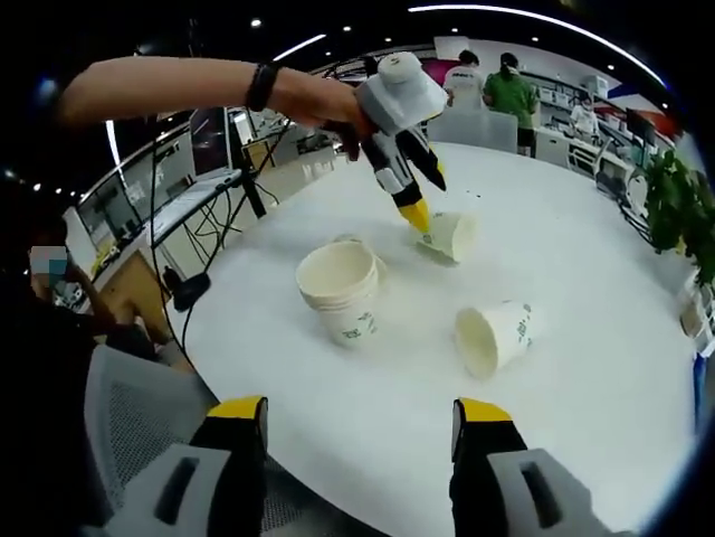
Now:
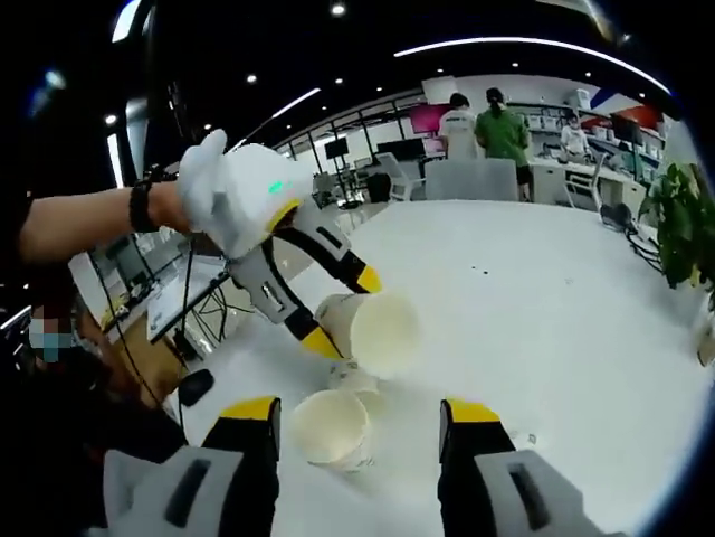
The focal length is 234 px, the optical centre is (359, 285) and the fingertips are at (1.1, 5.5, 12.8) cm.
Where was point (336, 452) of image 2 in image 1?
[338, 286]
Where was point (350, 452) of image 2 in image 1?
[353, 293]
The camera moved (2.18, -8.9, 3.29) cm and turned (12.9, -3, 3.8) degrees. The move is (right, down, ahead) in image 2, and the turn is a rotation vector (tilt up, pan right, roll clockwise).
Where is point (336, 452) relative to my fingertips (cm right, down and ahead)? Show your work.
Match in image 1: (338, 286)
Lens distortion: too large to triangulate
Estimated depth ≈ 15.9 cm
Right of the camera ≈ -1.9 cm
Down from the camera ≈ 13.9 cm
From the fingertips = (right, down, depth) − fingertips = (-1.9, 13.9, 15.9) − (1.1, 5.5, 12.8) = (-3.0, 8.4, 3.1) cm
Between the fingers? no
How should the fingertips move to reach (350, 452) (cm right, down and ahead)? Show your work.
Match in image 1: (353, 293)
Lens distortion: too large to triangulate
Estimated depth ≈ 15.6 cm
Right of the camera ≈ -0.7 cm
Down from the camera ≈ 13.6 cm
From the fingertips = (right, down, depth) − fingertips = (-0.7, 13.6, 15.6) − (1.1, 5.5, 12.8) = (-1.8, 8.1, 2.8) cm
Between the fingers? no
